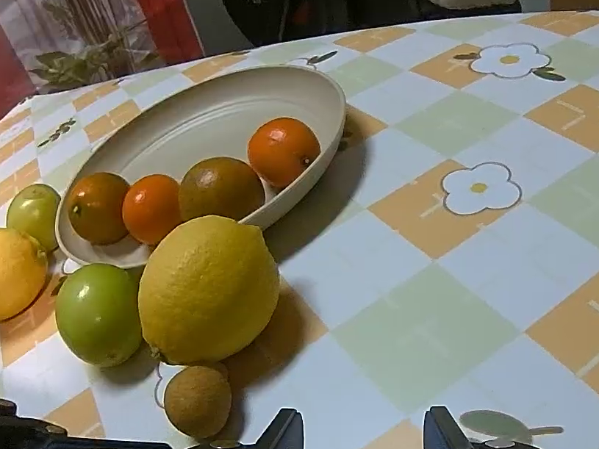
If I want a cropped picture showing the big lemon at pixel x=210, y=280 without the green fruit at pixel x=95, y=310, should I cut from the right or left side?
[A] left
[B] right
A
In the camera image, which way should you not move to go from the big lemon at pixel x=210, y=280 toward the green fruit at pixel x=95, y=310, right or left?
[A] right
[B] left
A
